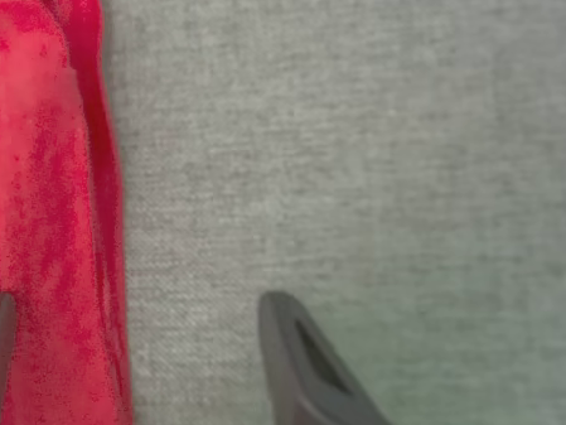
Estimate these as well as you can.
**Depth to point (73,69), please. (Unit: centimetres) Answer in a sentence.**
In camera coordinates, point (73,69) has a depth of 11.4 cm.

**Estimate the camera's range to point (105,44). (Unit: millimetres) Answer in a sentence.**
Point (105,44) sits 128 mm from the camera.

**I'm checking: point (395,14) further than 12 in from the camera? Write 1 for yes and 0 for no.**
0

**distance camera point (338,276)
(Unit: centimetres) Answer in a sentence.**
Seen from the camera, point (338,276) lies at a depth of 11.9 cm.

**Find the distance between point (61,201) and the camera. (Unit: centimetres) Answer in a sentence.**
Measured from the camera, point (61,201) is 11.2 cm away.

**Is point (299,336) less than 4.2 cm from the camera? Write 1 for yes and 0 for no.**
0

